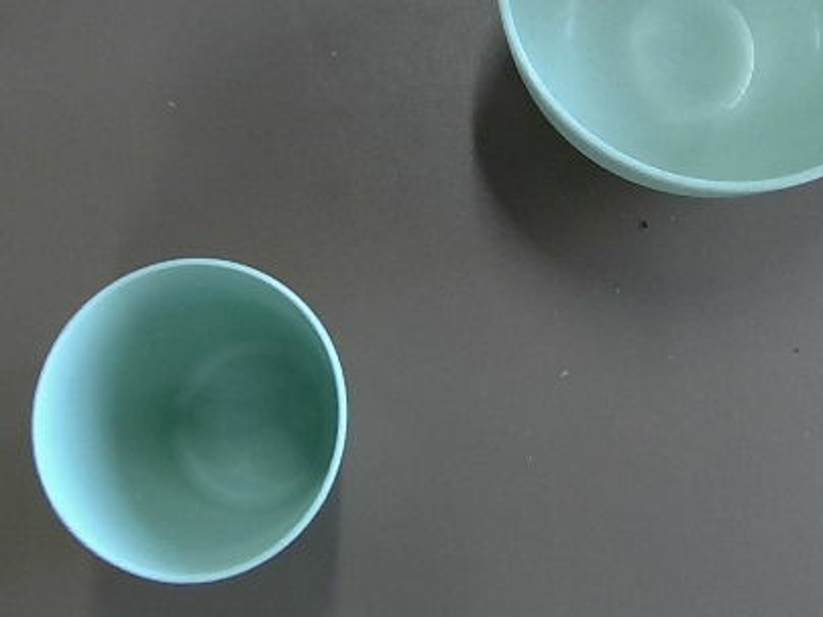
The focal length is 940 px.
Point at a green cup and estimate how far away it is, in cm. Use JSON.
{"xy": [192, 414], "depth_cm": 30.4}
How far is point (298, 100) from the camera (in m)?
0.328
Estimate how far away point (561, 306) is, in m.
0.316
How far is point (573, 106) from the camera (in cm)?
30.7
